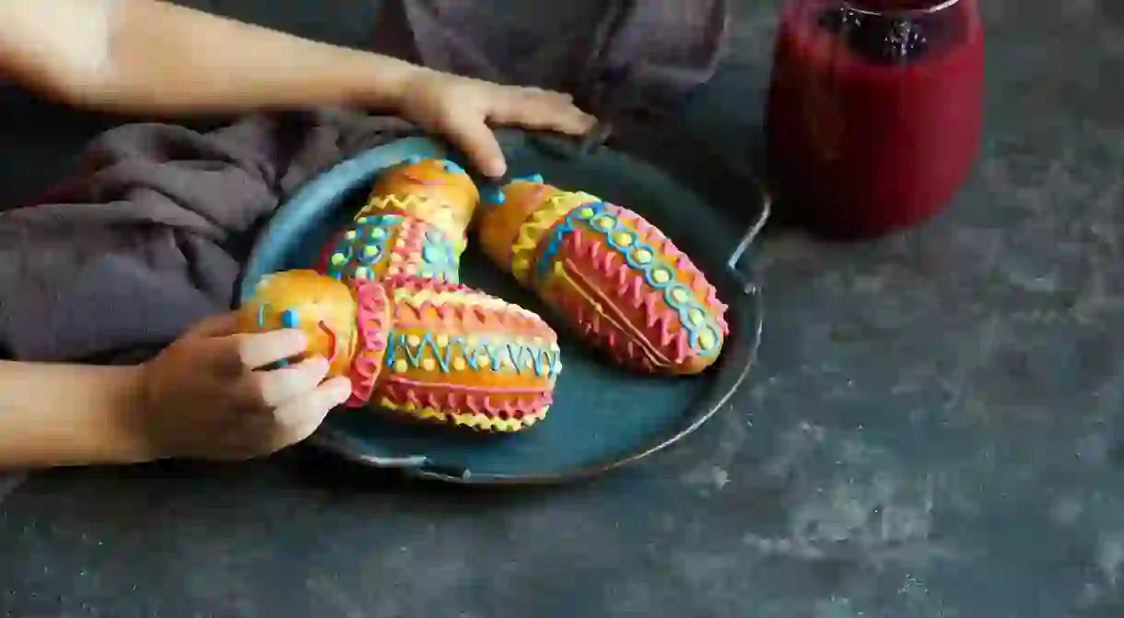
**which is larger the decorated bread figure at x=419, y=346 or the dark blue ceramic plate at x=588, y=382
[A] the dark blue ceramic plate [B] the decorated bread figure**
A

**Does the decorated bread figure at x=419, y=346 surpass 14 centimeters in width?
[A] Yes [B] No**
B

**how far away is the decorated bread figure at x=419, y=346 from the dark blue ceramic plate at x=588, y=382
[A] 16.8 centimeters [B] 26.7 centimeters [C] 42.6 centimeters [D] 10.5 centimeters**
D

